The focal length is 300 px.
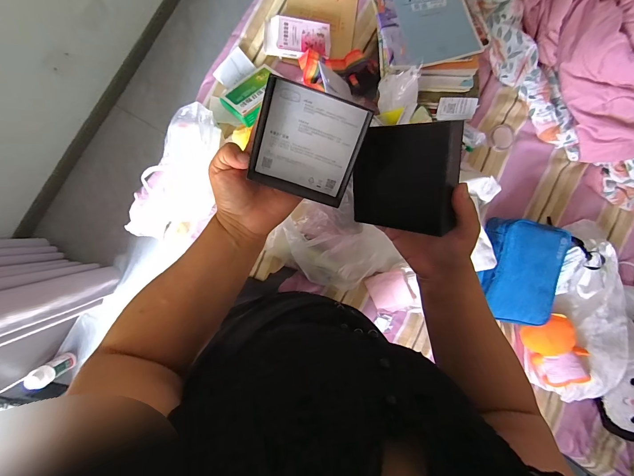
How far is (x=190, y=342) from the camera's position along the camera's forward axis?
0.315 metres

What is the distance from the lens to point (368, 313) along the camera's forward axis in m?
0.831

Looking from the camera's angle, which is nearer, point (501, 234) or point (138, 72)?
point (501, 234)

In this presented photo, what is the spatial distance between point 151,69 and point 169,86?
0.378ft

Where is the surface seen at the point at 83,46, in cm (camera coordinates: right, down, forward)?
(-82.7, -67.9, 105.9)

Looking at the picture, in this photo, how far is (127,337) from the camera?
0.298 metres

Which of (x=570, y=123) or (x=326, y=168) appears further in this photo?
(x=570, y=123)

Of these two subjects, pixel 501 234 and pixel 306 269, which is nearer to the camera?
pixel 306 269

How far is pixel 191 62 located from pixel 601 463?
2078 millimetres

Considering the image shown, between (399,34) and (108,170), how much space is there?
3.865ft

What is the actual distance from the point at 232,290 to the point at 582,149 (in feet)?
3.457

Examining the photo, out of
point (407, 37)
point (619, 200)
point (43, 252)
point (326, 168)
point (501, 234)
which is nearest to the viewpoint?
point (326, 168)

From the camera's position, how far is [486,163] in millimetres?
862

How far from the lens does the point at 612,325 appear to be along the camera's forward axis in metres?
0.849

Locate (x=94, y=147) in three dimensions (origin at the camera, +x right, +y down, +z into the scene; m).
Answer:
(-0.912, -0.370, 1.226)

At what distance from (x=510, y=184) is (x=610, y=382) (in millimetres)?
605

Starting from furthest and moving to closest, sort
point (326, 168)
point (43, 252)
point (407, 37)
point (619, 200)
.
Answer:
point (43, 252)
point (619, 200)
point (407, 37)
point (326, 168)

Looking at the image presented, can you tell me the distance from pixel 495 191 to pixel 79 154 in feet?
4.965

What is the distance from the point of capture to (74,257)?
1.228 meters

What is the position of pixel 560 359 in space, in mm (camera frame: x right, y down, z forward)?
(648, 323, 794)

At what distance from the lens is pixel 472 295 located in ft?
1.096

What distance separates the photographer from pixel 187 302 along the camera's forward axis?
311 millimetres

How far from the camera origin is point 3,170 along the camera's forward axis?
1126 mm
